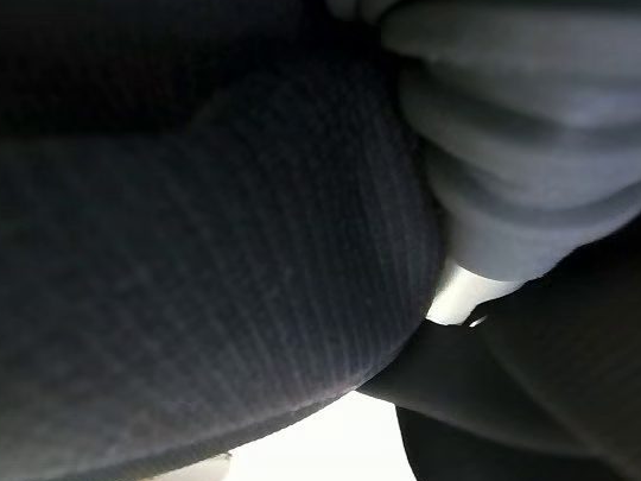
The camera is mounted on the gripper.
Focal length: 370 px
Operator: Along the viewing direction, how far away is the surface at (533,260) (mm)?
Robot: Looks like 68 mm.
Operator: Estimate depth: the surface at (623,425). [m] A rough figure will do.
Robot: 0.07 m, roughly.
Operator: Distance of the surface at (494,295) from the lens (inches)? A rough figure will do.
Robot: Close to 3 in.
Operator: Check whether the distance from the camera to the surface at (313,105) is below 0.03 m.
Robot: no
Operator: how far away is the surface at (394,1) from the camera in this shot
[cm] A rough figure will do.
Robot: The camera is 5 cm from the surface at (394,1).
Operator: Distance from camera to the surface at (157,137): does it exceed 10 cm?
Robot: no
